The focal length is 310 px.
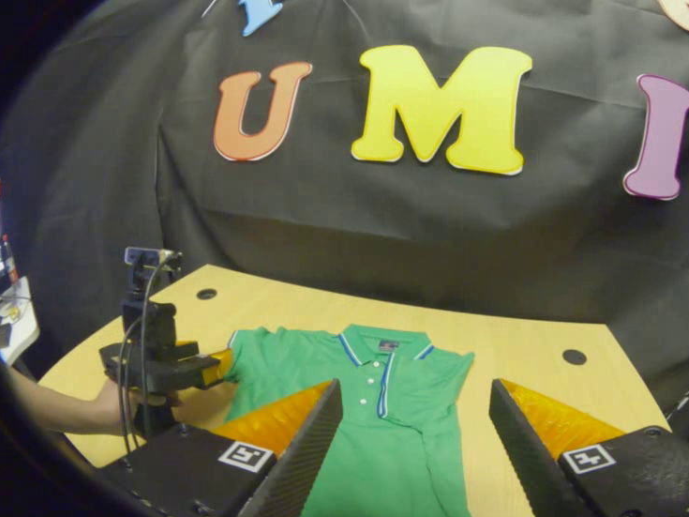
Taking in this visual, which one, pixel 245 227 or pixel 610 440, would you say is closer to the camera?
pixel 610 440

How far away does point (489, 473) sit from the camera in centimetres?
25.7

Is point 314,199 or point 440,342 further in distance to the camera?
point 314,199

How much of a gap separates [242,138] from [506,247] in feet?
2.311

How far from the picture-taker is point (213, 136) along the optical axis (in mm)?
730

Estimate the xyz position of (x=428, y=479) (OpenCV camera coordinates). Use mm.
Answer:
(79, 315, 264)

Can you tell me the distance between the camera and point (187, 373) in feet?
0.966

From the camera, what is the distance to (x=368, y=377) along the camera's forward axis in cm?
45.4

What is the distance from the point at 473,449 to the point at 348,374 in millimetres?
240

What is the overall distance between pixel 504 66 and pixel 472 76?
0.074 metres

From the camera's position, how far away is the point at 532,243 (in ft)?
1.686

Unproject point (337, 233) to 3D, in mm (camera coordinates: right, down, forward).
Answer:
(-18, -63, 668)

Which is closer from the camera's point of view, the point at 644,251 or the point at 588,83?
the point at 588,83

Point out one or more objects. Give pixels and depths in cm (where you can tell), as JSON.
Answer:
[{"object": "shirt", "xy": [381, 435], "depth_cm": 34.5}, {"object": "forearm", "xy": [67, 412]}]

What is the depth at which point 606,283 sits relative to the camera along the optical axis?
471 millimetres

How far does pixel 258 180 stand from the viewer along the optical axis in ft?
2.309

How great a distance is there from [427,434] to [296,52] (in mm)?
923

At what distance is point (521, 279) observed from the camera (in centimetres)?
55.6
